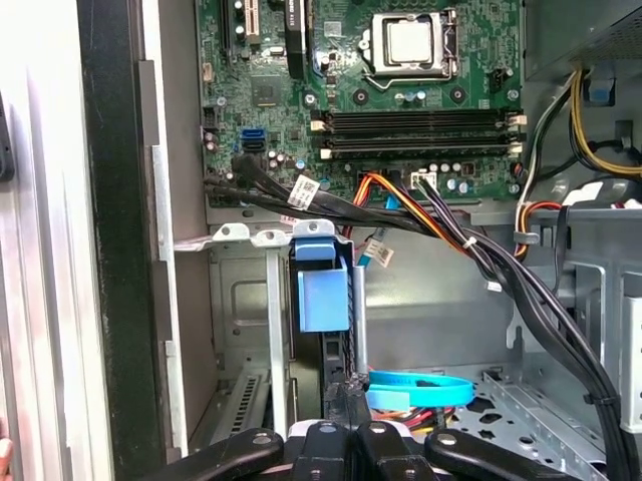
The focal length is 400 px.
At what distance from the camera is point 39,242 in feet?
1.03

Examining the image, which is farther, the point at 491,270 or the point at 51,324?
the point at 51,324

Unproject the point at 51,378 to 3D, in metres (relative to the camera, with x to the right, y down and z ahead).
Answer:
(-0.223, 0.110, 0.325)

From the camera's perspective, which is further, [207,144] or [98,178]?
[207,144]

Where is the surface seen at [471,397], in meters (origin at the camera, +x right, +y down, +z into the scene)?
(0.070, 0.070, 0.182)

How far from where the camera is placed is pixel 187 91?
0.865 feet

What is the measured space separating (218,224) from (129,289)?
170 millimetres

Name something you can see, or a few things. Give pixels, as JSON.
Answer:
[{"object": "blue data cable", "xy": [416, 389]}]

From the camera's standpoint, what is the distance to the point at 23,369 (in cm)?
32.3

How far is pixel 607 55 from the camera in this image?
0.27m

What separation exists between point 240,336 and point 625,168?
308 millimetres

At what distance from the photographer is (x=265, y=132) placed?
298 mm

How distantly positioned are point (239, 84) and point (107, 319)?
210 millimetres

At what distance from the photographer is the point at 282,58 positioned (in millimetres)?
295

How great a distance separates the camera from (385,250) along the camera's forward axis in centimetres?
27.0

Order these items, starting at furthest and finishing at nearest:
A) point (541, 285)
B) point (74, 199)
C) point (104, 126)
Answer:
point (74, 199), point (541, 285), point (104, 126)

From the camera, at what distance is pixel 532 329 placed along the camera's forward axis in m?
0.21
